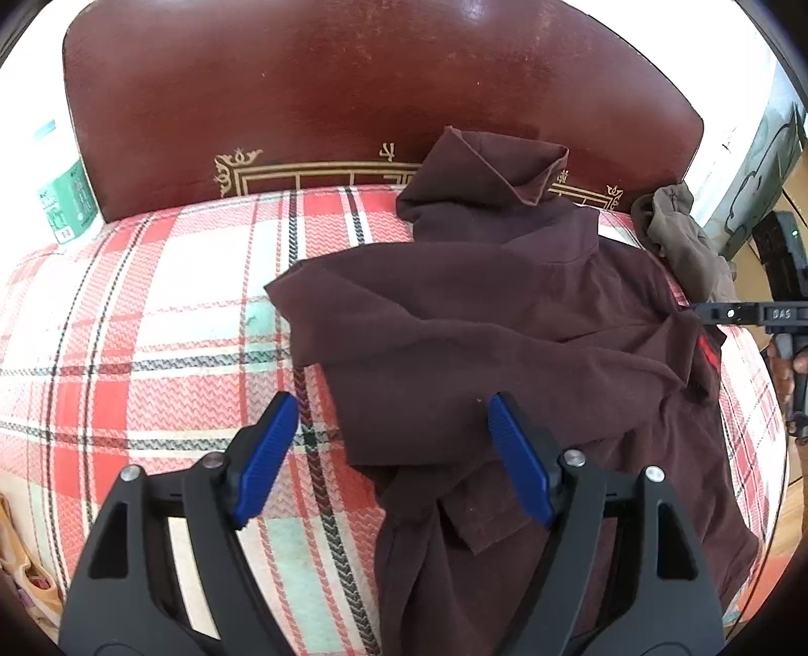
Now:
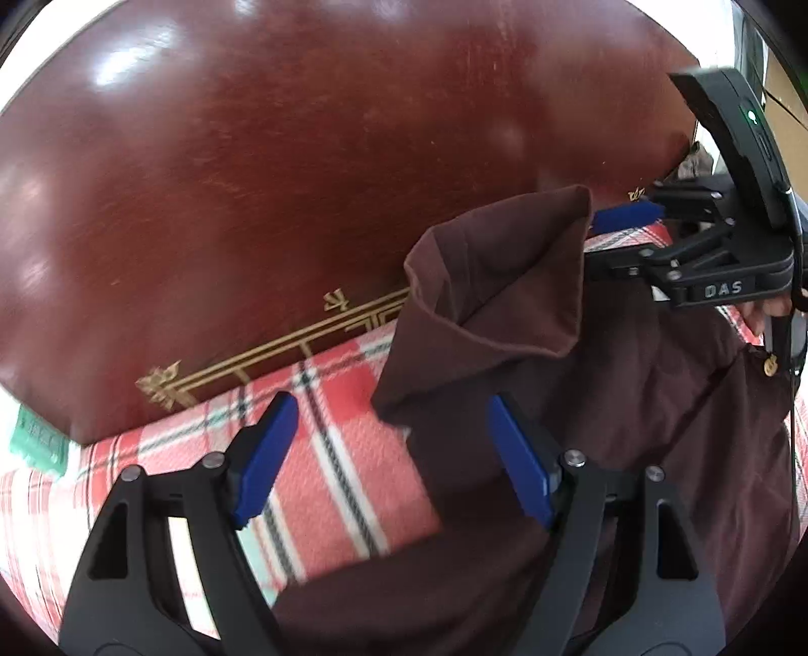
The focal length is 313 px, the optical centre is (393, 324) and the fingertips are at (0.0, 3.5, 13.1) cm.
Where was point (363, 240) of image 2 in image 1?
[417, 120]
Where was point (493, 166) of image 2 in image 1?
[509, 112]
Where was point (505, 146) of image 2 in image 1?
[520, 104]
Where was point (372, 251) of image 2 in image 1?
[419, 128]
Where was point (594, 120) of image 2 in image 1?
[586, 115]
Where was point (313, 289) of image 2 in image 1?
[372, 137]
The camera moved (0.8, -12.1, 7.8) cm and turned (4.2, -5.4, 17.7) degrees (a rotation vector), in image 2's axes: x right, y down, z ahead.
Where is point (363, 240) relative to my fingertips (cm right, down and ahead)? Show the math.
Same point in image 1: (417, 120)
Lens distortion: too large to triangulate
Estimated depth ≈ 17.4 cm
Right of the camera = (x − centre x) × depth / focal length = (363 − 393) × 17.4 / 313 = -1.7 cm
Down from the camera = (y − centre y) × depth / focal length = (240 − 324) × 17.4 / 313 = -4.7 cm
From the fingertips = (right, down, depth) − fingertips = (-1.7, -4.7, 17.4) − (0.0, 3.5, 13.1) = (-1.7, -8.2, 4.3) cm
Between the fingers? no
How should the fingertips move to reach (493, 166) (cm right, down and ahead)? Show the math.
Same point in image 1: (509, 112)
Lens distortion: too large to triangulate
Estimated depth ≈ 16.8 cm
Right of the camera ≈ 6.1 cm
Down from the camera ≈ -9.7 cm
From the fingertips = (right, down, depth) − fingertips = (6.1, -9.7, 16.8) − (0.0, 3.5, 13.1) = (6.1, -13.2, 3.7) cm
Between the fingers? no
